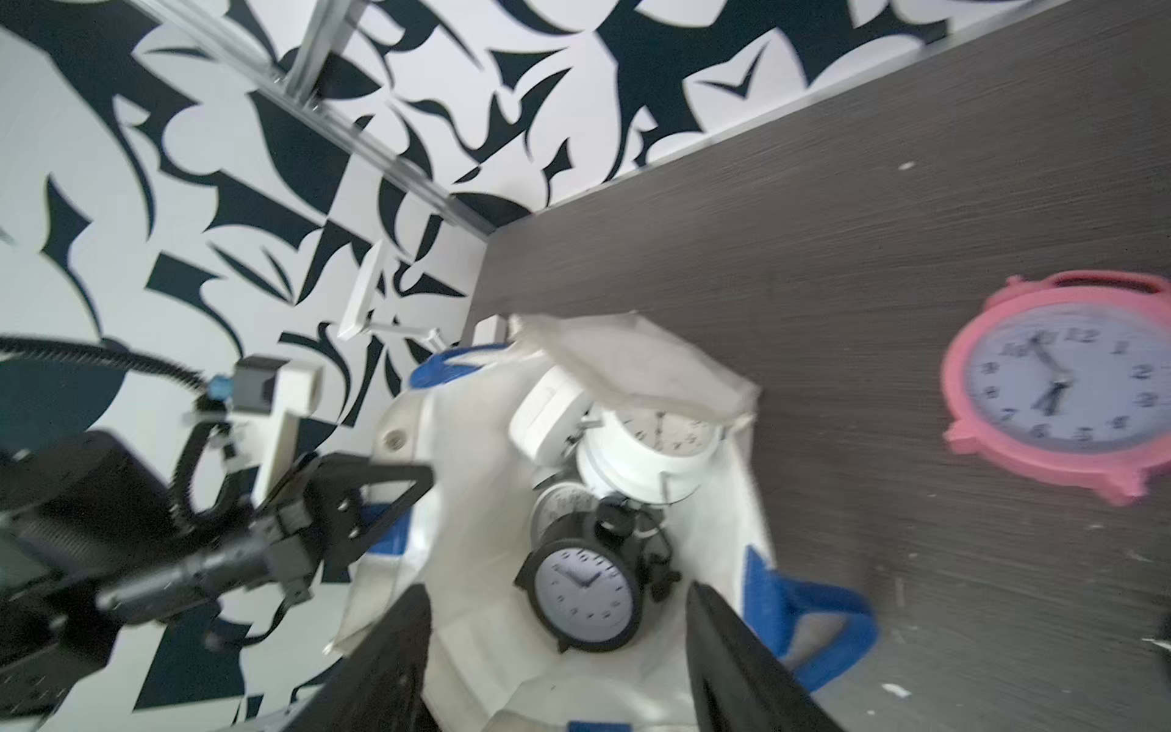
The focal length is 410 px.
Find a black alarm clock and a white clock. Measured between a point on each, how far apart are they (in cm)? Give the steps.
Black alarm clock: pixel (591, 568), depth ≈ 34.7 cm
White clock: pixel (644, 451), depth ≈ 32.2 cm
Difference across the image ≈ 10.5 cm
Depth difference = 34.7 - 32.2 = 2.5 cm
Distance = √(difference across the image² + depth difference²) = √(10.5² + 2.5²) = 10.8 cm
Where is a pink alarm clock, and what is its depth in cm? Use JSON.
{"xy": [1046, 390], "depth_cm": 24.1}
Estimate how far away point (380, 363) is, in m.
0.840
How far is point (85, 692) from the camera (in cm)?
55.9
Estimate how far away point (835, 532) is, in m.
0.322
